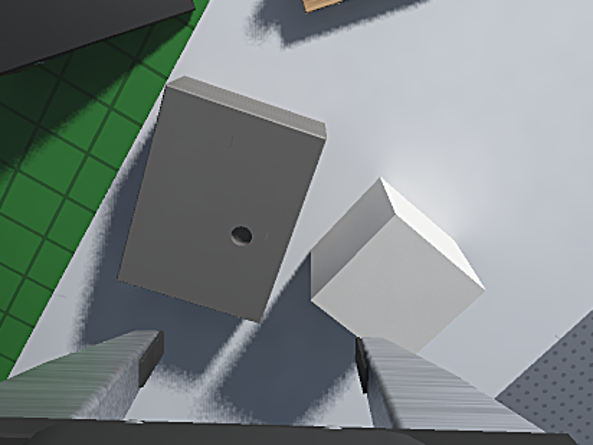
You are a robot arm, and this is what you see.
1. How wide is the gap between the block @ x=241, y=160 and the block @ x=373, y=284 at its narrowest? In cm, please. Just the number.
1.4
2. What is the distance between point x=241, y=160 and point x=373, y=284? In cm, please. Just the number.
6.9
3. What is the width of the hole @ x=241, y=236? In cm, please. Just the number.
0.8
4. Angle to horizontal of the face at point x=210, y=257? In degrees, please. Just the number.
0
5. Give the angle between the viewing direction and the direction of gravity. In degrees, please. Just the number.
22
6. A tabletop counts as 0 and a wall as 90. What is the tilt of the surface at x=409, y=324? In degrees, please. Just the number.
0
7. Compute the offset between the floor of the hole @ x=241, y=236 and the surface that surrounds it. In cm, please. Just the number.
0.3
